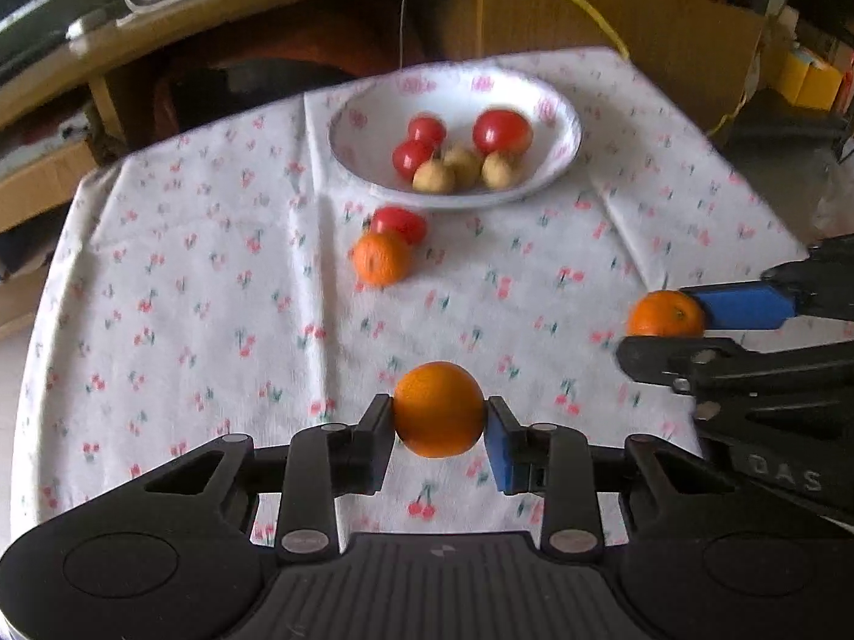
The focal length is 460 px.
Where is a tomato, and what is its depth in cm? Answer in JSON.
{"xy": [498, 129], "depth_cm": 29.1}
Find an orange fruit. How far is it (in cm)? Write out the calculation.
Location: (437, 401)
Opposite edges: (432, 362), (445, 456)
Size in the image = √((445 - 432)² + (456 - 362)²) = 95 px
Real size ≈ 3.1 cm
Distance from the camera = focal length · real size / size in the image = 460 · 3.1 / 95 = 15.0 cm
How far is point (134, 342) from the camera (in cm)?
24.4
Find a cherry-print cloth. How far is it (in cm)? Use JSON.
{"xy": [204, 305], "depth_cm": 26.1}
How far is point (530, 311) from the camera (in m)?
0.25
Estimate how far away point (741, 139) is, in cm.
72.1
